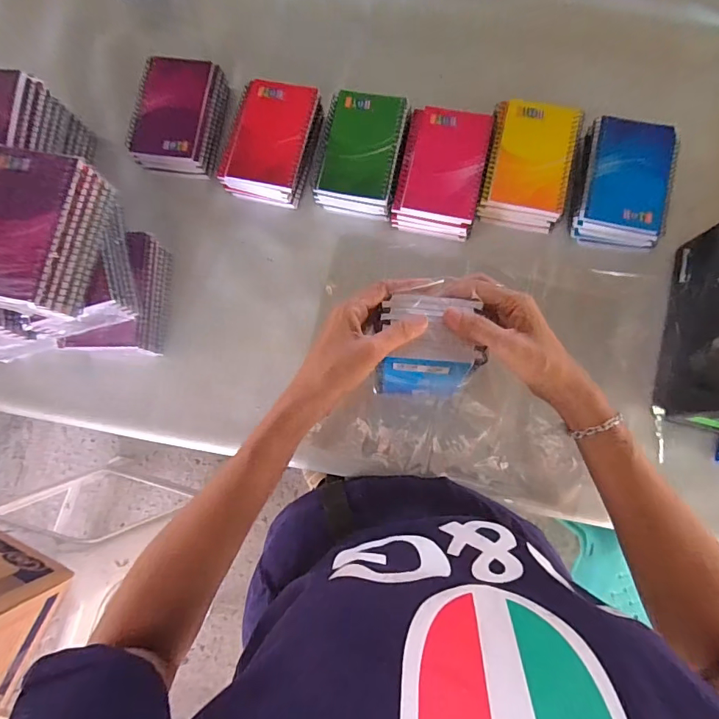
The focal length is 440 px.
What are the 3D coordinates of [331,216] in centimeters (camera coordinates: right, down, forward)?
(-3.4, -17.1, 53.2)

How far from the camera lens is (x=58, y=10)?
1.837 ft

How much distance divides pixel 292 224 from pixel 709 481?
0.54 metres

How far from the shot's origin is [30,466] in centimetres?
125.8

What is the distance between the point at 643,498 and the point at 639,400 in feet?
0.59

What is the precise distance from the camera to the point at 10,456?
1.24 m

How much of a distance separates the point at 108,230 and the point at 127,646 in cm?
34.6

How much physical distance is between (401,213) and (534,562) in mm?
368

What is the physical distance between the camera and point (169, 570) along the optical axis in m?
0.31

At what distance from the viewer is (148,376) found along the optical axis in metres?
0.51

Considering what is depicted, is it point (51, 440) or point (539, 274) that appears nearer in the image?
point (539, 274)

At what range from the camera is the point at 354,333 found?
0.37m

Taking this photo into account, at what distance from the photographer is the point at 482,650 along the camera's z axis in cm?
22.1

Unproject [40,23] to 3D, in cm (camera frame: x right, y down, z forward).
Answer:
(-39.7, -41.9, 55.4)

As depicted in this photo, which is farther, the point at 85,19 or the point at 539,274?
the point at 85,19

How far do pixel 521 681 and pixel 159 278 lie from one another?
0.49 meters

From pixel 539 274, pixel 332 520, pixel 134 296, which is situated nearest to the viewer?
pixel 332 520

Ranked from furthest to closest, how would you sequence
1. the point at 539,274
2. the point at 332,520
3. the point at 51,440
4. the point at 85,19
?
the point at 51,440 → the point at 85,19 → the point at 539,274 → the point at 332,520

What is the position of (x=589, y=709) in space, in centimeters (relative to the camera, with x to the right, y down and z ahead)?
(10.1, 15.3, 19.5)

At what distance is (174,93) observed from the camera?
52.0 centimetres

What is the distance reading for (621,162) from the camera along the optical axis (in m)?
0.49

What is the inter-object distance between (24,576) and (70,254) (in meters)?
0.54

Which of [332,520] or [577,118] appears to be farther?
[577,118]
